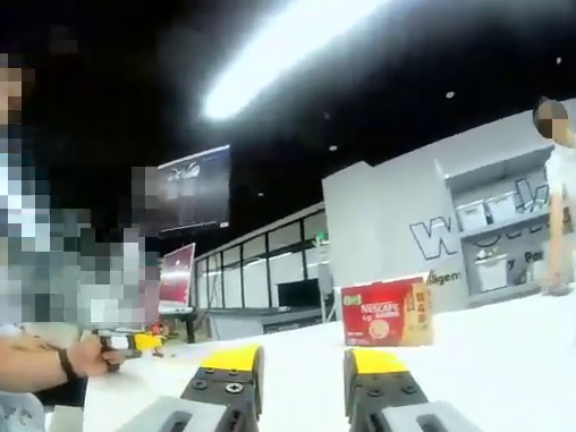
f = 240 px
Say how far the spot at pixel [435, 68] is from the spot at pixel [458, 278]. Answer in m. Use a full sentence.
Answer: The spot at pixel [458, 278] lies at a distance from the spot at pixel [435, 68] of about 2.19 m.
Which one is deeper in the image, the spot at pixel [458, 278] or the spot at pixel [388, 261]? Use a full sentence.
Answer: Measured from the camera, the farther of the spot at pixel [388, 261] and the spot at pixel [458, 278] is the spot at pixel [388, 261].
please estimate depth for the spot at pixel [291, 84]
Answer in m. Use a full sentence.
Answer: From where the picture was taken, the spot at pixel [291, 84] is about 2.01 m away.
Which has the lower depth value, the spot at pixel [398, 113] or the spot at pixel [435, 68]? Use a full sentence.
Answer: For the spot at pixel [398, 113] versus the spot at pixel [435, 68], closer to the camera is the spot at pixel [435, 68].
